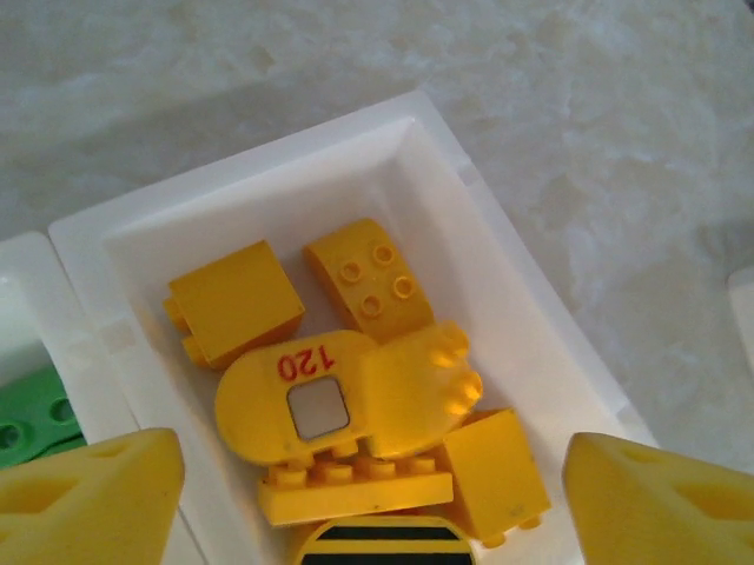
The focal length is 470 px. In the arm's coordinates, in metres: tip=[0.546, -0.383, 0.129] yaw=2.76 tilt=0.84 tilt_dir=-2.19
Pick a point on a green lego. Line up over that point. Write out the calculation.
Green lego: at (38, 418)
Going straight down, the gripper lands at: (321, 455)
Gap right in the image ≈ -0.089 m
Gap up in the image ≈ 0.010 m
Image right, in the arm's axes = (cos(yaw), sin(yaw)) = (cos(2.76), sin(2.76)) = (-0.928, 0.372)
Image up, in the arm's axes = (-sin(yaw), cos(yaw)) = (-0.372, -0.928)
Move = gap right × image right + gap up × image up = -0.089 × (-0.928, 0.372) + 0.010 × (-0.372, -0.928) = (0.079, -0.042) m
New position = tip + move = (0.546, -0.383) + (0.079, -0.042) = (0.625, -0.425) m
Length of the move = √(0.079² + (-0.042)²) = 0.089 m
Lined up already (within 0.02 m)? 0.089 ≥ 0.02, so no
